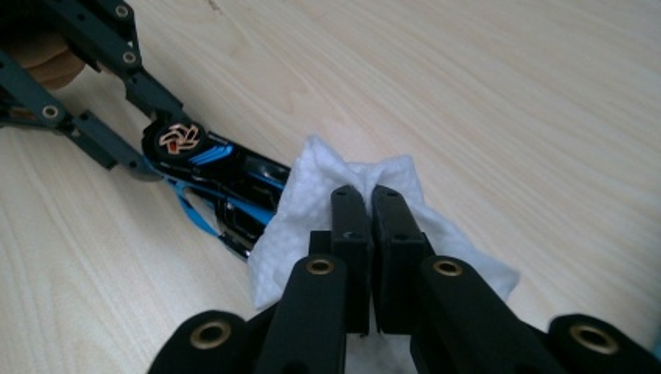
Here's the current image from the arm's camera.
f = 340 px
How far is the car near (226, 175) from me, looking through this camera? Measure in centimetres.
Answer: 12.9
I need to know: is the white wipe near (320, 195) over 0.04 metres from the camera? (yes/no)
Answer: Yes.
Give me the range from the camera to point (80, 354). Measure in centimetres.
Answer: 15.7
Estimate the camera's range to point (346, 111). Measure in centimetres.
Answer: 24.1
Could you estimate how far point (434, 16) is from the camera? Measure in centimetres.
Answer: 30.5
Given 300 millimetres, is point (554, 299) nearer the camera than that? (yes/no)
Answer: Yes.
